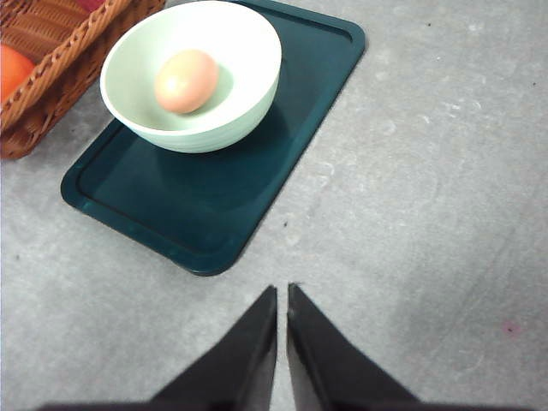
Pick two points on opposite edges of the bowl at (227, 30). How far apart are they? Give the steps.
Real span ~ 12.7 cm
Edges: (105, 60), (276, 88)
Apparent span = sqrt((276 - 105)**2 + (88 - 60)**2) = 173 px
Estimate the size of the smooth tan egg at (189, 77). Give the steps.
Real span ~ 5.4 cm
Edges: (161, 106), (210, 57)
Apparent span = sqrt((210 - 161)**2 + (106 - 57)**2) = 69 px
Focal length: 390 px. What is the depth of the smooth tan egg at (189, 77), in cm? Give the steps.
Depth = focal length * real span / apparent span = 390 * 5.4 / 69 = 30.5 cm
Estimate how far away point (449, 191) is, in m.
0.286
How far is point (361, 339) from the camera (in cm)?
24.6
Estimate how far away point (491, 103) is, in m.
0.316
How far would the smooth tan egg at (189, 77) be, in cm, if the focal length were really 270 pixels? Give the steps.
Depth = focal length * real span / apparent span = 270 * 5.4 / 69 = 21.1 cm
